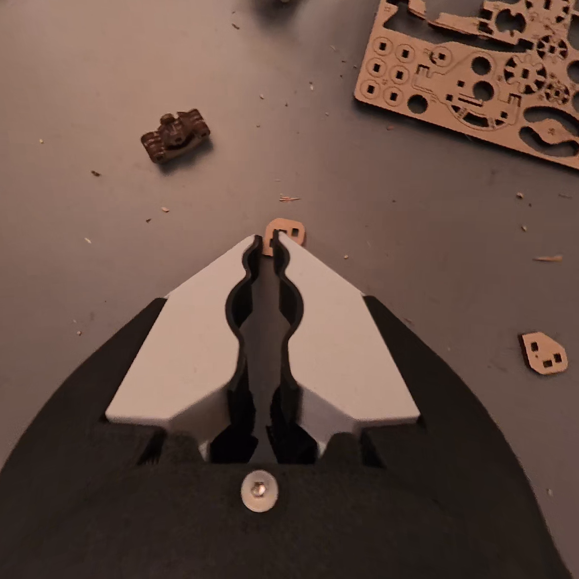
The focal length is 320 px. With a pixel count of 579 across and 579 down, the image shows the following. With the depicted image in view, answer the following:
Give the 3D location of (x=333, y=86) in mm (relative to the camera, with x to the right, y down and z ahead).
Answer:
(22, -107, 162)

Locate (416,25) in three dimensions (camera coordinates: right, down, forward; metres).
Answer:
(0.067, -0.143, 0.166)

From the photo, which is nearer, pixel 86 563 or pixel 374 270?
pixel 86 563

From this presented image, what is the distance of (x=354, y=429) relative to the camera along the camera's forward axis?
0.066 meters

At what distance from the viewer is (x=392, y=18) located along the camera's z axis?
16.5cm

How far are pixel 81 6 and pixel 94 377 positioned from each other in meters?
0.197

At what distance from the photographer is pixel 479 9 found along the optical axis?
0.557 ft

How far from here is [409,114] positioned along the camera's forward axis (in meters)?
0.160

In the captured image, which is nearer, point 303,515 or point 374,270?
point 303,515

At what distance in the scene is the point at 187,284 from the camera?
0.100 metres

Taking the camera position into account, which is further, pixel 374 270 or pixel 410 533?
pixel 374 270

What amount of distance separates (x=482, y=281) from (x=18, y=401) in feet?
0.739

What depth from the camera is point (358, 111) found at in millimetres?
163

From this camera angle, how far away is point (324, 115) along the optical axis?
0.529 feet

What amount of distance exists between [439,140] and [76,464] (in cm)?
19.1

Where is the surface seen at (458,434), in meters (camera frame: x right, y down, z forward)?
(0.032, 0.027, 0.066)

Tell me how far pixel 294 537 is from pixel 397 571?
0.014 meters

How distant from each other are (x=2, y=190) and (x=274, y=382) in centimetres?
16.1

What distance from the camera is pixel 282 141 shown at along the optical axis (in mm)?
159

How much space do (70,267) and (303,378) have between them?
0.440 feet

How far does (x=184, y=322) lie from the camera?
0.285ft
